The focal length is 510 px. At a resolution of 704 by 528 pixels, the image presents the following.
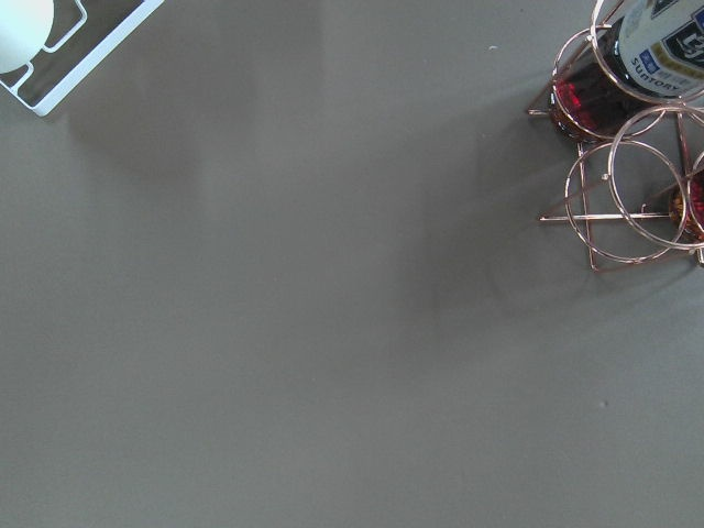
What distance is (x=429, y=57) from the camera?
424mm

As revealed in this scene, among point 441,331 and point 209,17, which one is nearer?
point 441,331

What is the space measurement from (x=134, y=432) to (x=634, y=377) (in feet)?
1.25

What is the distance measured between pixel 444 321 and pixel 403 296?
0.04 metres

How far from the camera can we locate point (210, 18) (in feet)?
1.39

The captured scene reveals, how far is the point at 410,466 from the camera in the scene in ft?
1.25

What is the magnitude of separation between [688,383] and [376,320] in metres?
0.25

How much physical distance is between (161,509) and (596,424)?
0.33 m

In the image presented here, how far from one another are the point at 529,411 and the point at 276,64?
1.116 ft

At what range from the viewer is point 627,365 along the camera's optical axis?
15.57 inches

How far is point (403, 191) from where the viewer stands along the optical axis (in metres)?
0.41

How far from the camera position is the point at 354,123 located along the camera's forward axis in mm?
414

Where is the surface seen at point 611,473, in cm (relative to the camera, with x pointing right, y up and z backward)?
(19.5, -15.6, -38.4)

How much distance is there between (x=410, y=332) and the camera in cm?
39.4

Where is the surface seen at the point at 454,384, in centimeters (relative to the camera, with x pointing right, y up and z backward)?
(7.8, -8.9, -38.9)

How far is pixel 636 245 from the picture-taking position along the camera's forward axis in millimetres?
408

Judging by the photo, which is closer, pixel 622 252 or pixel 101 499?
pixel 101 499

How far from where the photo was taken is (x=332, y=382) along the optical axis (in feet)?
1.27

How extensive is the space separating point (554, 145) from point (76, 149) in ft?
1.26

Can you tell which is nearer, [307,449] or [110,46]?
[307,449]

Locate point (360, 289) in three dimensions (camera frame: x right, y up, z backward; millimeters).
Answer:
(6, -18, -397)
